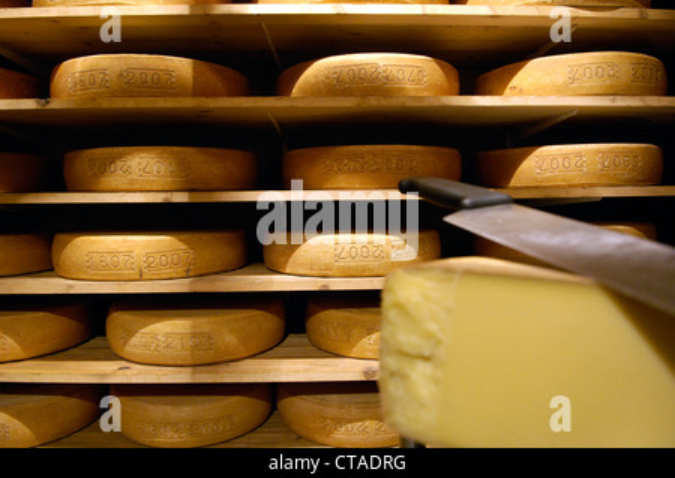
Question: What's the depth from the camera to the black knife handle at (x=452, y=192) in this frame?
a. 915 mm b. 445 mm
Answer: b.

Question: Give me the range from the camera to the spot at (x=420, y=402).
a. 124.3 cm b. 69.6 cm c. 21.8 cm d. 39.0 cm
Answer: d.

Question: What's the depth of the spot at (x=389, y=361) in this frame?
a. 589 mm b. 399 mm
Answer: b.

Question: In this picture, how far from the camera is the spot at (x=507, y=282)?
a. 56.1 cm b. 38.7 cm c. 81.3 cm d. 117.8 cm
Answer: b.

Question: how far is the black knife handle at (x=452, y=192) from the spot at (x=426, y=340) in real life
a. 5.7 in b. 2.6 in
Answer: a.

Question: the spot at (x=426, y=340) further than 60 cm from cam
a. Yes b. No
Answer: b.

